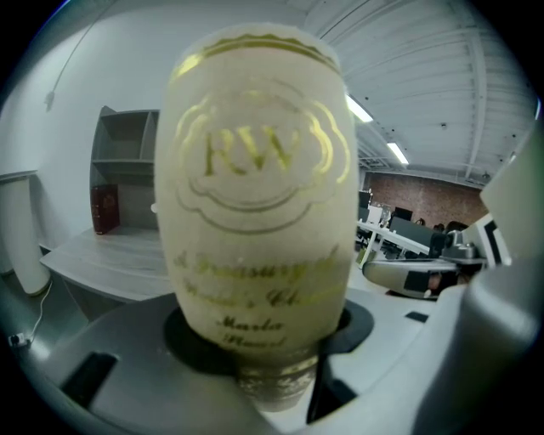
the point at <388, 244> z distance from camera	9 ft
